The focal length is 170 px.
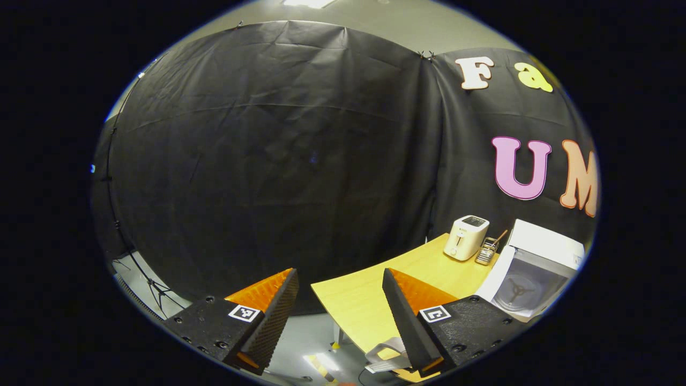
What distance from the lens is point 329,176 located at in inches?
23.31

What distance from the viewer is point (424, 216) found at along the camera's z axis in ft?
2.994

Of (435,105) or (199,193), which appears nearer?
(199,193)

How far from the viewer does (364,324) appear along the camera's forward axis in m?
0.290

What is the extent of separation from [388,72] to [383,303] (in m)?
1.052

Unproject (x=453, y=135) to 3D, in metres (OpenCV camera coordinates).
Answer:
(0.615, -0.388, 0.754)

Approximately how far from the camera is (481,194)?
646 millimetres

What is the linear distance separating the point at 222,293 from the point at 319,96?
1.007m

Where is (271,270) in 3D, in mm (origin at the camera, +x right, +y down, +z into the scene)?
(-276, 324, 571)

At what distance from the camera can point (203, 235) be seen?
1.460ft

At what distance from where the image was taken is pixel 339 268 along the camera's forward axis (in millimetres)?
699

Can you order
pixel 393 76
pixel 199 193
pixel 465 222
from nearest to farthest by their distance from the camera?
pixel 199 193 < pixel 465 222 < pixel 393 76

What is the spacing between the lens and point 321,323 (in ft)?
2.591

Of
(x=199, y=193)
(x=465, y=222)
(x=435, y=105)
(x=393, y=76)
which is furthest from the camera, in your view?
(x=435, y=105)

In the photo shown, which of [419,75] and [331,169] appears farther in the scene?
[419,75]

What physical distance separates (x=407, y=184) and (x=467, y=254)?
0.475 metres

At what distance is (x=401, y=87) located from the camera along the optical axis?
0.657 meters

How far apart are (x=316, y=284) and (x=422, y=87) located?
3.900 feet

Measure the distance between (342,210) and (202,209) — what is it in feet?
1.687

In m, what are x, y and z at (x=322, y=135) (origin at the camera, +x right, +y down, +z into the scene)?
(-0.069, -0.242, 0.553)

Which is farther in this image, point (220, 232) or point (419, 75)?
point (419, 75)

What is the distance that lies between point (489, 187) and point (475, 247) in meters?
0.349

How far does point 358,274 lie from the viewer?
0.479 m
